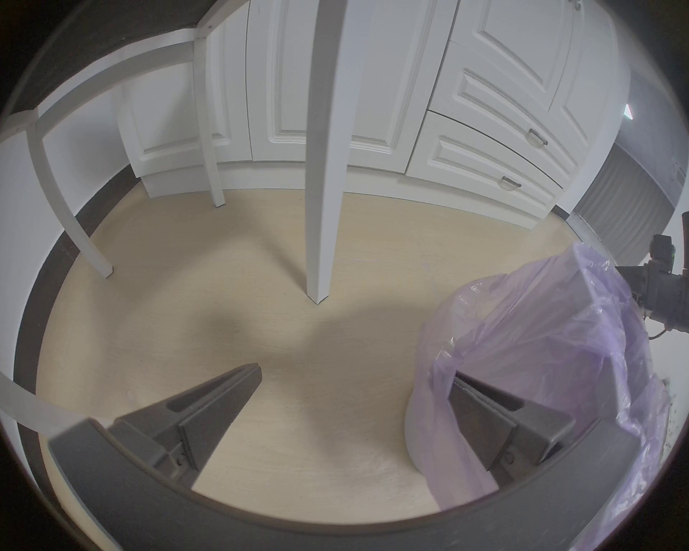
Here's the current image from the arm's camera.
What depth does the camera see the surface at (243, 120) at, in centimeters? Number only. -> 31
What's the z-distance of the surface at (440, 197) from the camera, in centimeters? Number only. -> 54
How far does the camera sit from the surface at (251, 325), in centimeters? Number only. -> 25
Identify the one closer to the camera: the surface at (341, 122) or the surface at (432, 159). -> surface at (341, 122)
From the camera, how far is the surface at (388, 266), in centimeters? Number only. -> 36
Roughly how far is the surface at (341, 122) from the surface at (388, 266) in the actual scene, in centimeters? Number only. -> 29
